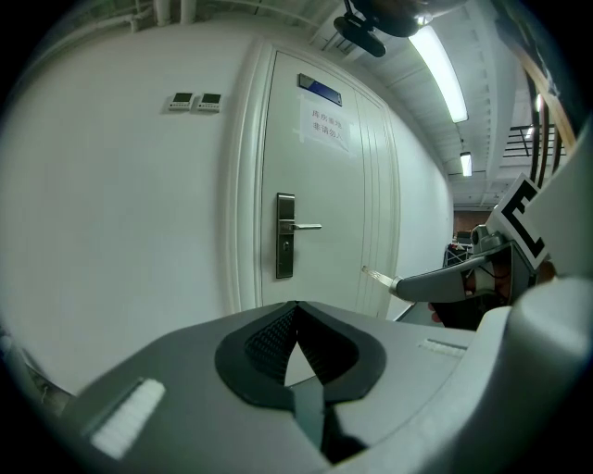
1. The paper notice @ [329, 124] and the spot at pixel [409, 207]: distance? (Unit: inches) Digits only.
37.9
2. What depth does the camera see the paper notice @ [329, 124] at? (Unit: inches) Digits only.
22.6
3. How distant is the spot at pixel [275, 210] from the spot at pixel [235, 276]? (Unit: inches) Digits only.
10.5
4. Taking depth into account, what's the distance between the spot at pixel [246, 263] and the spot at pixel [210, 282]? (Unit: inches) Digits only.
5.4
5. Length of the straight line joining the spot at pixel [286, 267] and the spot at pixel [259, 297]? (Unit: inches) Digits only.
6.2
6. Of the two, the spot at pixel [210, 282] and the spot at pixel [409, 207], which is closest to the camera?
spot at pixel [210, 282]
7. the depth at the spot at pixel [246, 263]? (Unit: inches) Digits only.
17.9
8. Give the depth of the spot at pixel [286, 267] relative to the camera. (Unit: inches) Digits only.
20.9
